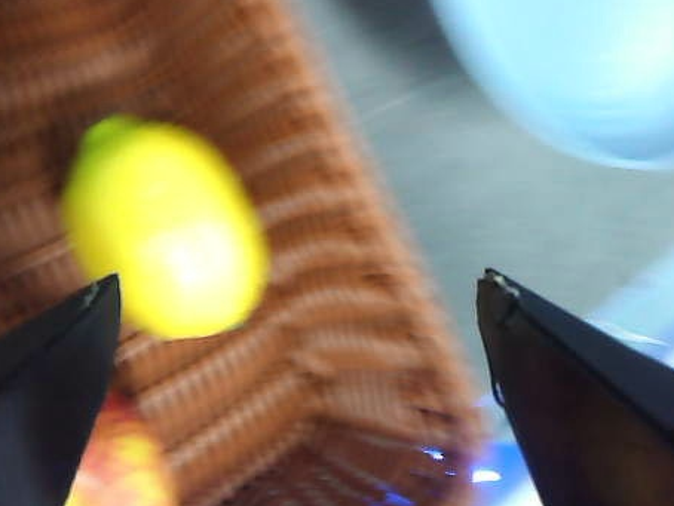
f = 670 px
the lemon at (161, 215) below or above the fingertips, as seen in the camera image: Above.
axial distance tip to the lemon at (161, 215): 7.2 centimeters.
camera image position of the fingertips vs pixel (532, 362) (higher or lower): Higher.
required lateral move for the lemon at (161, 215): Left.
